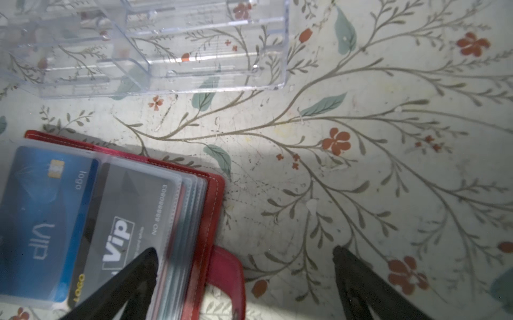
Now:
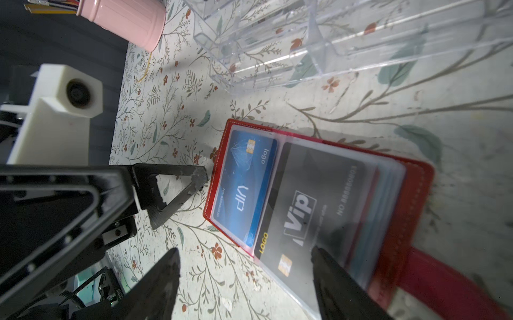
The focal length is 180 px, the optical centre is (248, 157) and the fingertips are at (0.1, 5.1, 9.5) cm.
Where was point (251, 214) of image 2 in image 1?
[62, 257]
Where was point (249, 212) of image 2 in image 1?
[57, 256]
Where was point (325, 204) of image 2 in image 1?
[142, 226]
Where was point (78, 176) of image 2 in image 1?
out of view
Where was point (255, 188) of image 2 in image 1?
[68, 222]
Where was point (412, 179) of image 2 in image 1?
[212, 190]
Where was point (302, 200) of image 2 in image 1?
[121, 226]
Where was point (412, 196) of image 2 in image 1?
[212, 204]
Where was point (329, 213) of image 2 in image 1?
[145, 235]
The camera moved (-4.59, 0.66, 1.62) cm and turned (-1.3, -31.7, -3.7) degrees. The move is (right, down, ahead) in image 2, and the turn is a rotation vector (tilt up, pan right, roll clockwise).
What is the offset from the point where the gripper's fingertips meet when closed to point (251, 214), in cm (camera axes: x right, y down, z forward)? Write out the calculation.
Match in image 1: (62, 257)
Lens distortion: small
Corrected for the turn = (62, 257) rotated by (1.3, 31.7, 3.7) degrees = (199, 218)
Parallax in x = 199 − 251 = -52 px
Pixels from centre = 199 − 248 = -49 px
Depth = (focal length × move right − pixels from centre × move ahead) ÷ parallax = (180 × (-4.59) − (-49) × 1.62) ÷ (-52) = (-826.2 − (-79.38)) ÷ (-52) = -746.82 ÷ (-52) = 14.4 cm
Right of the camera ≈ 0.2 cm
Down from the camera ≈ 4.3 cm
Offset = (right, down, depth) − fingertips = (0.2, 4.3, 14.4) − (0.1, 5.1, 9.5) = (0.1, -0.8, 4.9) cm
Between the fingers? no
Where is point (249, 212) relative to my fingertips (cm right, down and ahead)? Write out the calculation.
Match in image 1: (57, 256)
Lens distortion: small
Corrected for the turn = (57, 256) rotated by (1.3, 31.7, 3.7) degrees = (197, 217)
Parallax in x = 197 − 249 = -52 px
Pixels from centre = 197 − 248 = -51 px
Depth = (focal length × move right − pixels from centre × move ahead) ÷ parallax = (180 × (-4.59) − (-51) × 1.62) ÷ (-52) = (-826.2 − (-82.62)) ÷ (-52) = -743.58 ÷ (-52) = 14.3 cm
Right of the camera ≈ 0.0 cm
Down from the camera ≈ 4.1 cm
Offset = (right, down, depth) − fingertips = (0.0, 4.1, 14.3) − (0.1, 5.1, 9.5) = (-0.1, -1.0, 4.8) cm
Between the fingers? no
